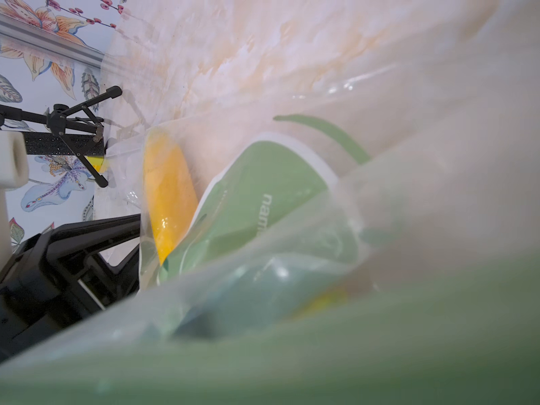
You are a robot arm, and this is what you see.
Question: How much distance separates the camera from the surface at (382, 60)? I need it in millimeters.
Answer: 88 mm

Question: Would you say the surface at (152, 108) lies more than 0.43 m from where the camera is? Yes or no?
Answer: No

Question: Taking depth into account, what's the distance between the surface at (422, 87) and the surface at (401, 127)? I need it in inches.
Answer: 0.5 in

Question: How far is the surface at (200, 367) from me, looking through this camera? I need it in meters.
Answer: 0.088 m

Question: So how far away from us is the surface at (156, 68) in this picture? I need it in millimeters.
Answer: 256 mm

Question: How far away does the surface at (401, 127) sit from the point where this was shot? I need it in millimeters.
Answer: 83 mm

